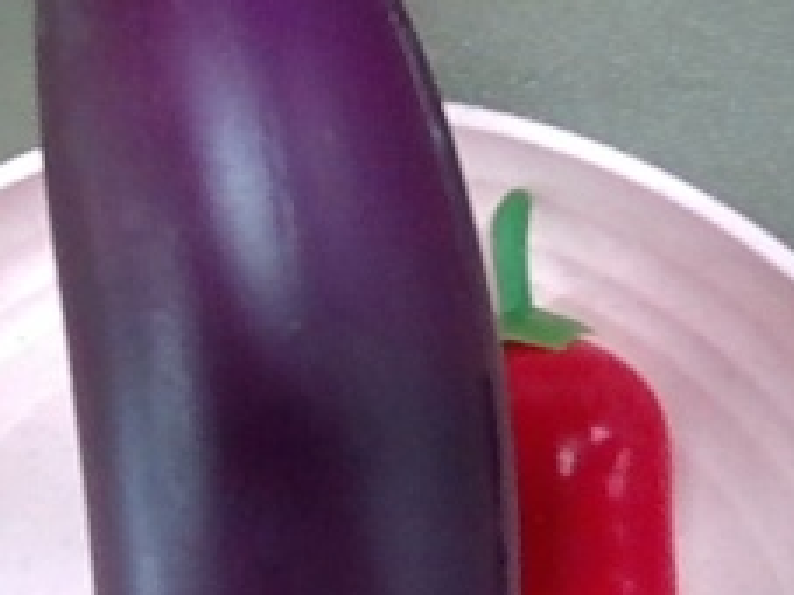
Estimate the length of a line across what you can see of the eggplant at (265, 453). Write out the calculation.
Actual size ≈ 3.5 cm
Edges: (83, 465), (506, 439)
Size in pixels = √((506 - 83)² + (465 - 439)²) = 424 px
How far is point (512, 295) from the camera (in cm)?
18.6
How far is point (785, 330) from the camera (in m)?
0.178
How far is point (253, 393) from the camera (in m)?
0.102
